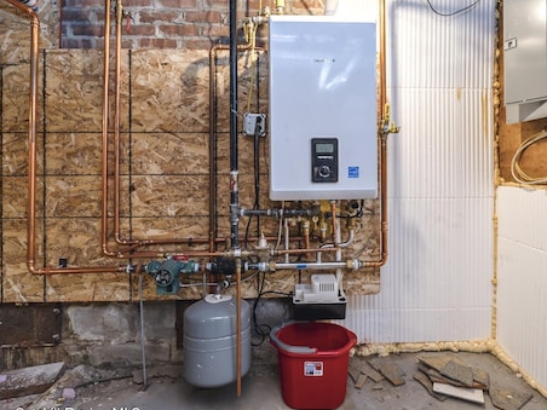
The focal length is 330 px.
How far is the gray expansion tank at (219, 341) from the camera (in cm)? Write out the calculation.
Edge pixels: (216, 294), (216, 387)
Physical size ~ 38.6 cm
Size in pixels = 387 - 294 = 93 px
Distance from the camera = focal length * physical size / size in pixels = 330 * 38.6 / 93 = 137.0 cm
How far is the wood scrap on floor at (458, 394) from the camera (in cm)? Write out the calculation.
Edge pixels: (432, 385), (484, 398)
Physical size ~ 24.5 cm
Size in pixels = sqrt((484 - 432)**2 + (398 - 385)**2) = 54 px
Distance from the camera = focal length * physical size / size in pixels = 330 * 24.5 / 54 = 149.7 cm
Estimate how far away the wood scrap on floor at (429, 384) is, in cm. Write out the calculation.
Edge pixels: (415, 372), (444, 401)
Physical size ~ 19.5 cm
Size in pixels = sqrt((444 - 415)**2 + (401 - 372)**2) = 41 px
Distance from the camera = focal length * physical size / size in pixels = 330 * 19.5 / 41 = 157.0 cm
